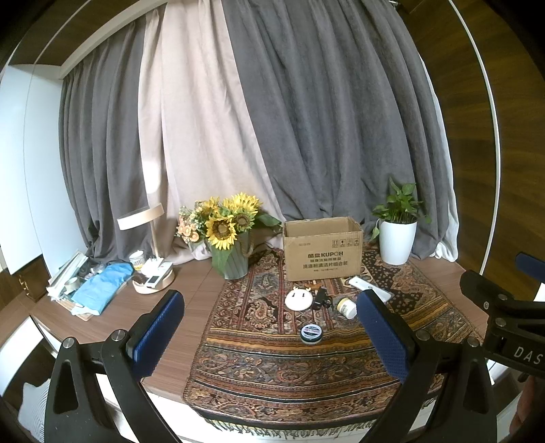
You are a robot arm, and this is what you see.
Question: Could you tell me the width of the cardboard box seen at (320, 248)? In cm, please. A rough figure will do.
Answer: 23 centimetres

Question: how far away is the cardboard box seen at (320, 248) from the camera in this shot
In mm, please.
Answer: 573 millimetres

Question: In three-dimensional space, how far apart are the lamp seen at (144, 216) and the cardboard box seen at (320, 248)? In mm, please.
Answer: 539 millimetres

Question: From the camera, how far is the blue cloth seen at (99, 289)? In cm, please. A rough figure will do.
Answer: 60 centimetres

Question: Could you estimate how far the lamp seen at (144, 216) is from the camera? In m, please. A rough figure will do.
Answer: 0.57 metres

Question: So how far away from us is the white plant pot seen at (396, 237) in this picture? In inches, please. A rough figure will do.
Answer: 23 inches

